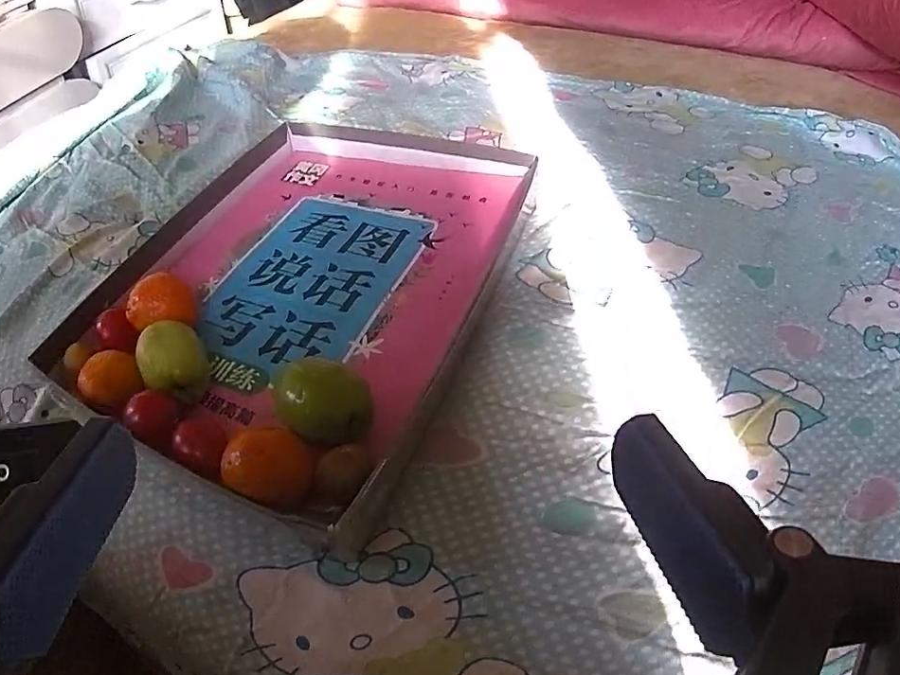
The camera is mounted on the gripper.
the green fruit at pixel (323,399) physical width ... 2 inches
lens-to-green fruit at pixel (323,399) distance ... 10 inches
